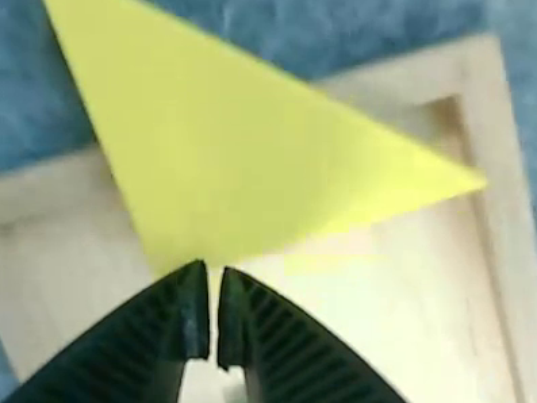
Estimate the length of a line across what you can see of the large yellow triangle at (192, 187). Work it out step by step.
Physical size ≈ 4.9 cm
Edge pixels: (153, 265), (259, 58)
Apparent size = √((259 - 153)² + (265 - 58)²) = 233 px
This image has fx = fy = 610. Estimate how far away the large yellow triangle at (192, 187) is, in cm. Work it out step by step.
Depth = focal length × physical size / apparent size = 610 × 4.9 / 233 = 12.8 cm
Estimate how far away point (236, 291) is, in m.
0.116
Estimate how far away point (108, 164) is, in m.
0.129
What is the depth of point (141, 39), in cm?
12.2
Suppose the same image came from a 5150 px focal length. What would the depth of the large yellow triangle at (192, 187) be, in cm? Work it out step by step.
Depth = focal length × physical size / apparent size = 5150 × 4.9 / 233 = 108.3 cm
